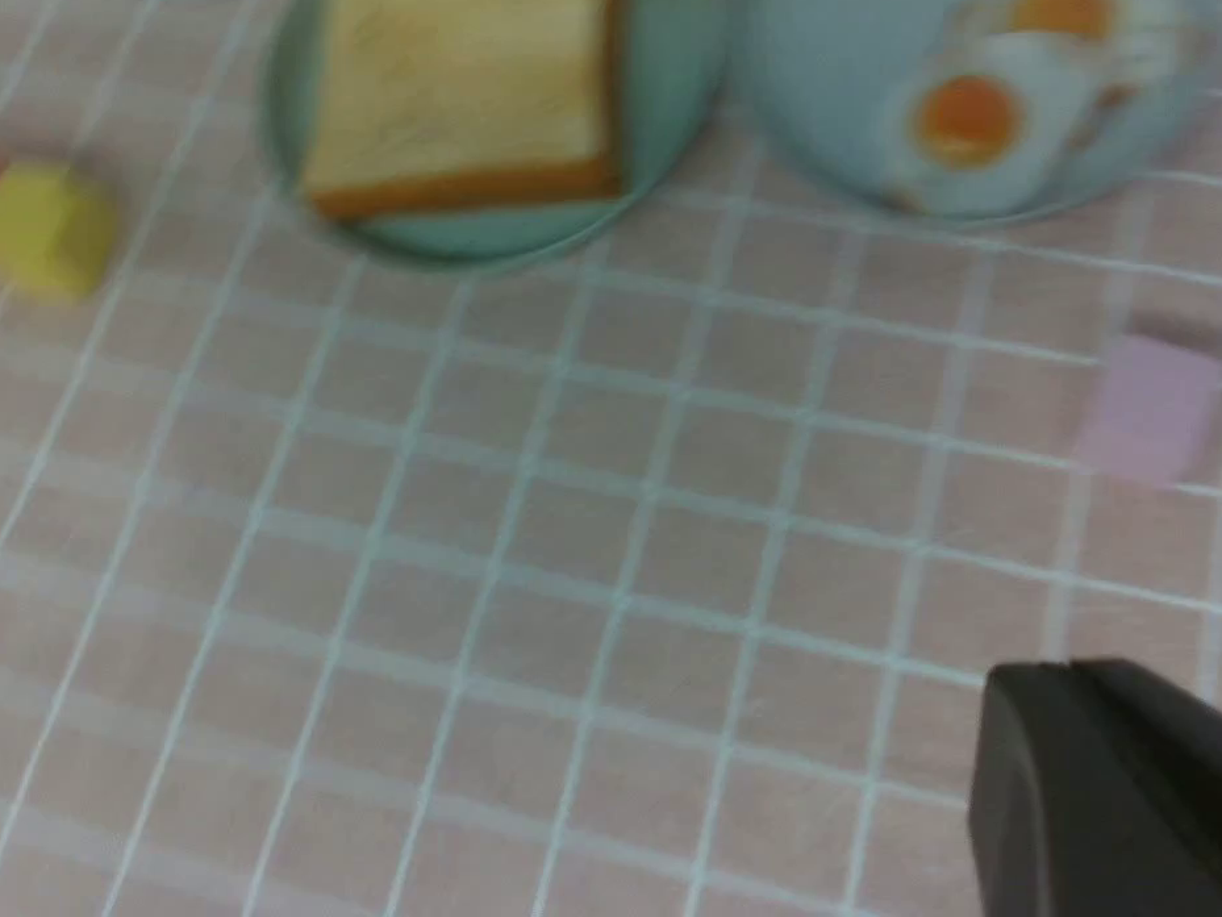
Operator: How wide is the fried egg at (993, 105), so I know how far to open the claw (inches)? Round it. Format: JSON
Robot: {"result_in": 3}
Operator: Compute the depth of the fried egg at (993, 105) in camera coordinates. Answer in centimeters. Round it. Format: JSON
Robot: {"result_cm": 45}
